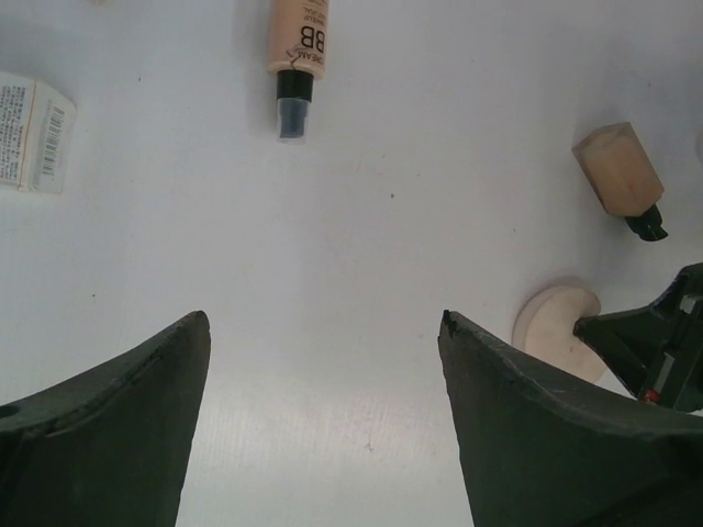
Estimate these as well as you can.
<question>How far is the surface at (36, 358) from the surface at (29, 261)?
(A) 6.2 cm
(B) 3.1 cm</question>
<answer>A</answer>
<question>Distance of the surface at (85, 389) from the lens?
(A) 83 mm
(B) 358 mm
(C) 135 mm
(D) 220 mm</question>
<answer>A</answer>
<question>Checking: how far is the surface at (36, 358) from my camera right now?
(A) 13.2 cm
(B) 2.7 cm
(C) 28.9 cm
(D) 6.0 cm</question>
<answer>C</answer>
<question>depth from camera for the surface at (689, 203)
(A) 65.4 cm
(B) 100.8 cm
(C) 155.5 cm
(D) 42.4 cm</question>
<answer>D</answer>
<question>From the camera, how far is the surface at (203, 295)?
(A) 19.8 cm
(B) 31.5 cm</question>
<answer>B</answer>
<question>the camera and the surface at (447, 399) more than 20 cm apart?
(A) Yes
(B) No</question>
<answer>A</answer>
